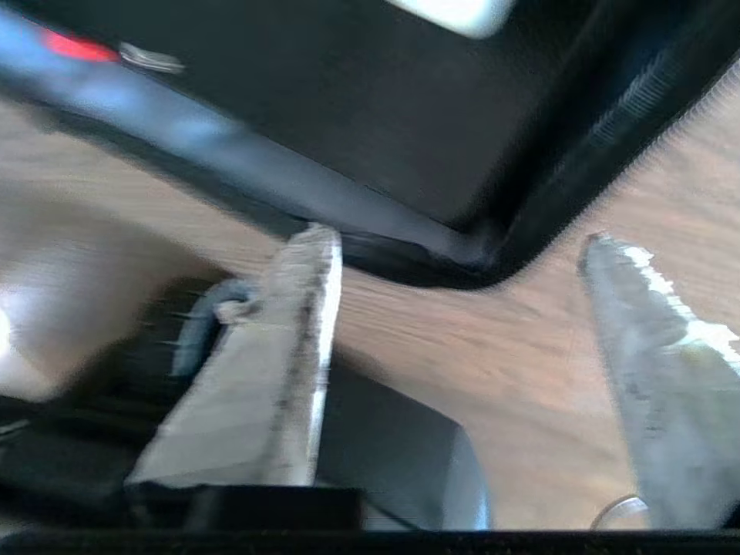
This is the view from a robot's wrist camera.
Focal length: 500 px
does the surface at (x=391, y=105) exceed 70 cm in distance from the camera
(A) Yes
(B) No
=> (B) No
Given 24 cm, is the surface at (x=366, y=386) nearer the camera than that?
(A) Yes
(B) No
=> (B) No
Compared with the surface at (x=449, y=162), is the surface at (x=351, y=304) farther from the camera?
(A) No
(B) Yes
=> (B) Yes
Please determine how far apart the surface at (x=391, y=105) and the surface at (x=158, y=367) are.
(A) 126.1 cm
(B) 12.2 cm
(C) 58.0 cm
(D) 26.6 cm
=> (D) 26.6 cm
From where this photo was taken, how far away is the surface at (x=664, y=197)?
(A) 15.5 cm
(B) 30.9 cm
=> (B) 30.9 cm
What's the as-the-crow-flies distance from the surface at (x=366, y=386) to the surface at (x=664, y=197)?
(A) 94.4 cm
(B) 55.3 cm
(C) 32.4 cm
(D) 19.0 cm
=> (C) 32.4 cm
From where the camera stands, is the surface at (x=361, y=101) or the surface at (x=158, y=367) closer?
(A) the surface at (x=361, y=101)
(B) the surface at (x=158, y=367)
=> (A) the surface at (x=361, y=101)
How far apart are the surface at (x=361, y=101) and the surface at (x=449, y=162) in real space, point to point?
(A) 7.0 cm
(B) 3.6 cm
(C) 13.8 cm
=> (A) 7.0 cm
